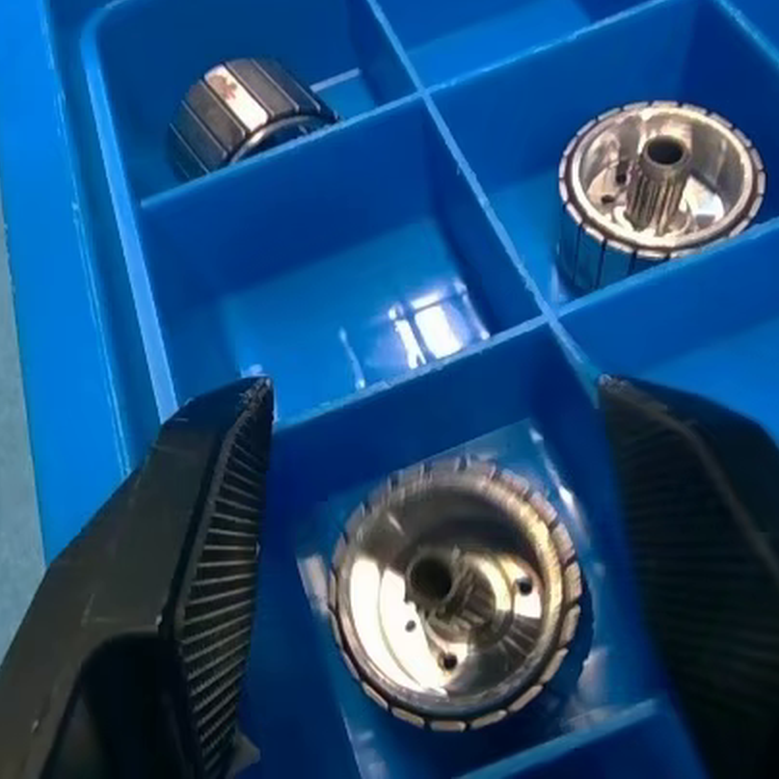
Check whether the roller measures more than 0.9 in from side to side. yep
Depth reading at the roller? Tell me briefly. Its depth is about 4 in.
